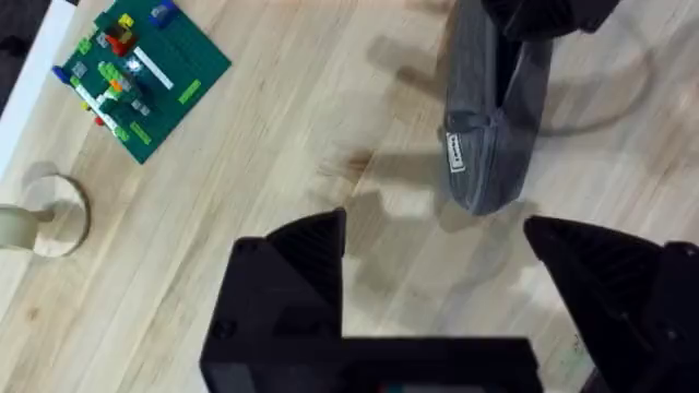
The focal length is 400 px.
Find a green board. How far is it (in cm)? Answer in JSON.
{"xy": [182, 58], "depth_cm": 45.6}
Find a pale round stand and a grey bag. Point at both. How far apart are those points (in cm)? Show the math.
Pale round stand: pixel (45, 227), depth ≈ 49.1 cm
Grey bag: pixel (498, 72), depth ≈ 30.4 cm
Gap across the image ≈ 50.5 cm
Depth gap = 49.1 − 30.4 = 18.7 cm
Straight-line distance = √(gap across the image² + depth gap²) = √(50.5² + 18.7²) = 53.9 cm
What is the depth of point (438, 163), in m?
0.407
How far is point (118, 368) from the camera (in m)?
0.479
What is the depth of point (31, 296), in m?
0.503
